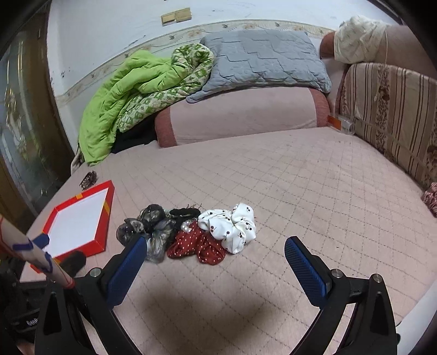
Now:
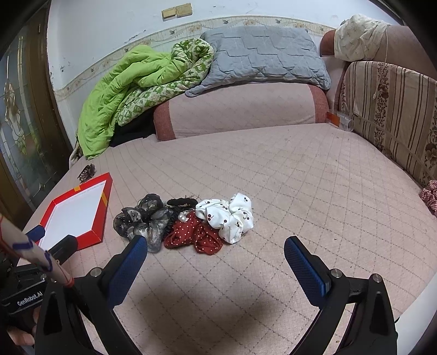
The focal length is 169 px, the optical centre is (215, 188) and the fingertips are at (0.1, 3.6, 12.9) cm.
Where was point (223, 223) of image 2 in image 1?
[226, 234]
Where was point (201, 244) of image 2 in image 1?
[204, 255]
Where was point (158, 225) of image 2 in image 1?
[161, 236]
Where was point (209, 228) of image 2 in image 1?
[212, 238]
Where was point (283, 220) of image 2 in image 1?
[286, 228]
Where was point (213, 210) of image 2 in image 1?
[216, 222]
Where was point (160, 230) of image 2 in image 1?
[163, 240]
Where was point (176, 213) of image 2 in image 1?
[178, 224]
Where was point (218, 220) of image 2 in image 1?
[221, 232]
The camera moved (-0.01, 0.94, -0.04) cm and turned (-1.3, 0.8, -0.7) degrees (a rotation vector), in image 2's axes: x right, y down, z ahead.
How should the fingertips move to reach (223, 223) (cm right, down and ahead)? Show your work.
In image 1: (226, 234)
Lens distortion: small
Corrected for the turn = (226, 234) rotated by (1.3, -0.8, 0.7) degrees = (223, 230)
Shift in y = 230 - 223 = 7 px, too small to triangulate
Depth ≈ 19.5 cm
Right of the camera = (x - centre x) × depth / focal length = (223 - 215) × 19.5 / 169 = 0.9 cm
Down from the camera = (y - centre y) × depth / focal length = (223 - 188) × 19.5 / 169 = 4.0 cm
From the fingertips = (right, down, depth) - fingertips = (0.9, 4.0, 19.5) - (0.1, 3.6, 12.9) = (0.8, 0.4, 6.6) cm
Between the fingers? no
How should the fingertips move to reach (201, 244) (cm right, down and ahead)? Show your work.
In image 1: (204, 255)
Lens distortion: small
Corrected for the turn = (204, 255) rotated by (1.3, -0.8, 0.7) degrees = (201, 251)
Shift in y = 251 - 244 = 7 px, too small to triangulate
Depth ≈ 21.5 cm
Right of the camera ≈ -1.9 cm
Down from the camera ≈ 7.5 cm
From the fingertips = (right, down, depth) - fingertips = (-1.9, 7.5, 21.5) - (0.1, 3.6, 12.9) = (-2.0, 3.9, 8.6) cm
Between the fingers? no
